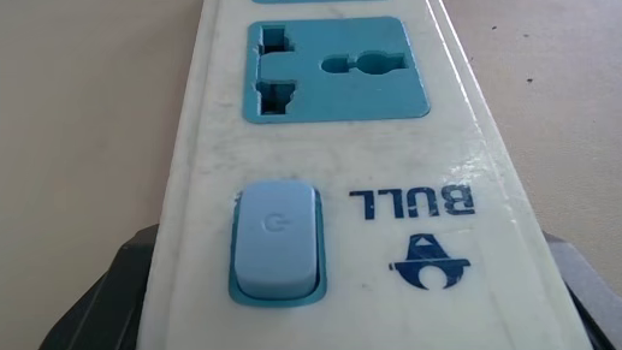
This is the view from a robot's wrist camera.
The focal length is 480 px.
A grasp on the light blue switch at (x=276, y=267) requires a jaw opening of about 1.1 centimetres.
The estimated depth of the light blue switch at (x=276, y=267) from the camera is 6.1 centimetres.
